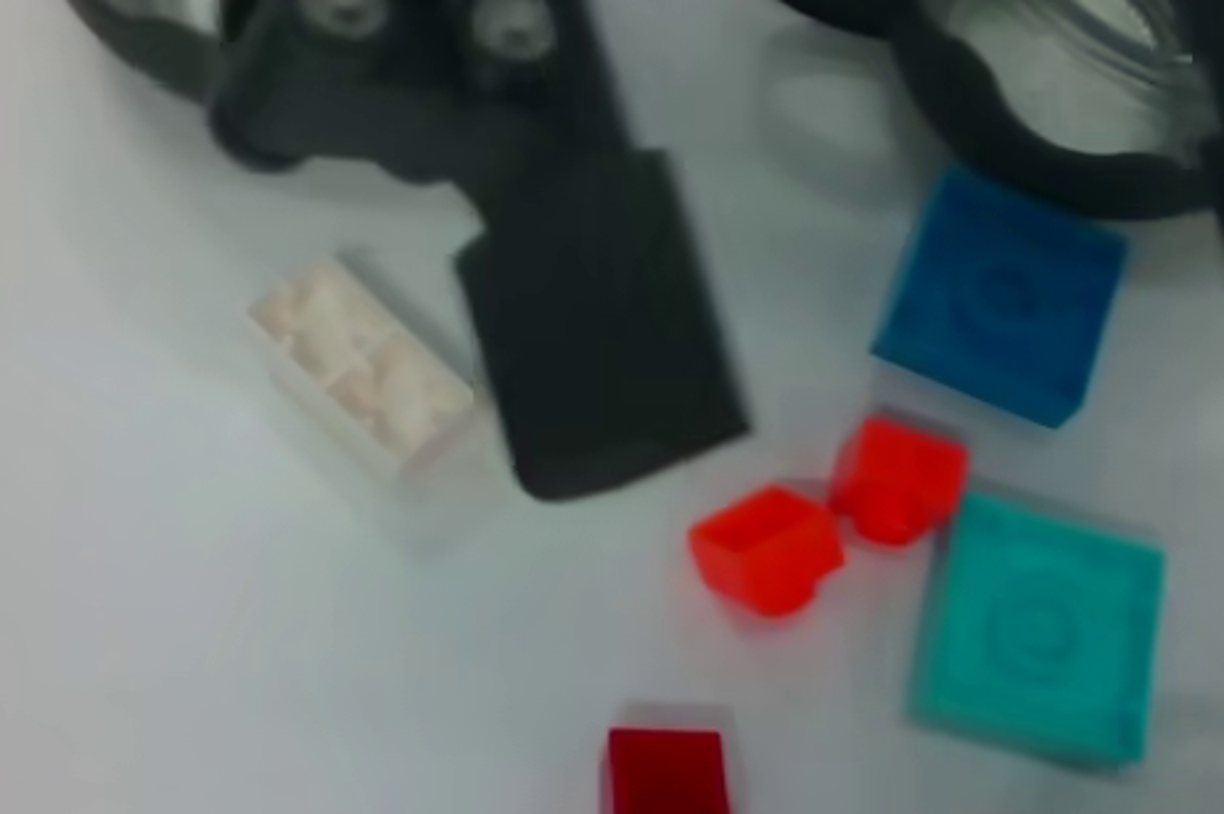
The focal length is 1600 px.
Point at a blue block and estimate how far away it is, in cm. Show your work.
Pixel: (1008, 281)
Opposite edges: (908, 258), (1101, 338)
Size in the image = √((1101 - 908)² + (338 - 258)²) = 209 px
Physical size ≈ 3.2 cm
Depth = focal length × physical size / size in the image = 1600 × 3.2 / 209 = 24.5 cm
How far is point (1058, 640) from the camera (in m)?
0.228
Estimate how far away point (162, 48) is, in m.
0.227
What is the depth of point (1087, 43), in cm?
22.4
